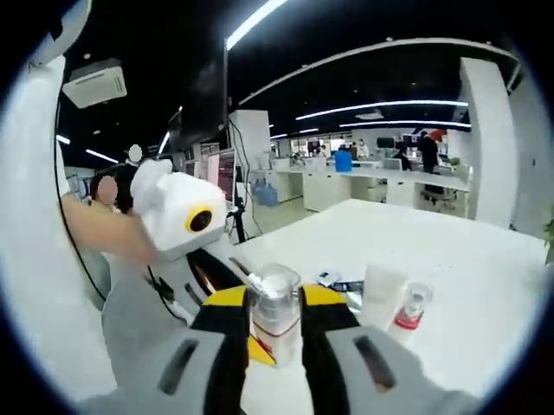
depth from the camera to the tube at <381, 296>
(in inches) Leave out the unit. 7.2
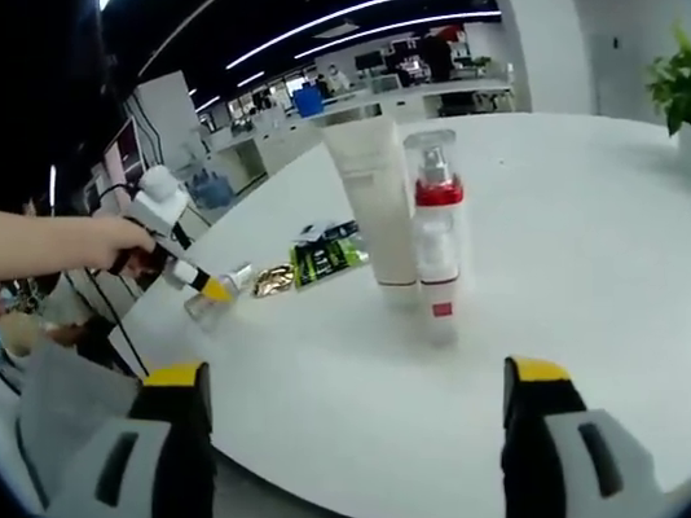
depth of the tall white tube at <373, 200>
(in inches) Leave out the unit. 8.3
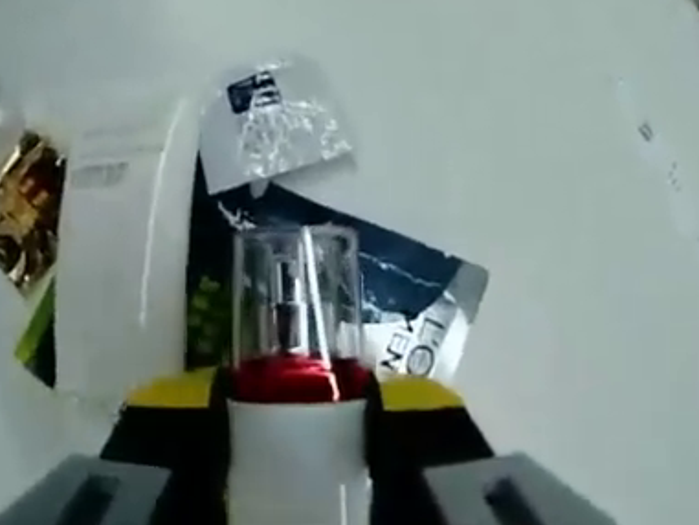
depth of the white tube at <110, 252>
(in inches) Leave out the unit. 4.1
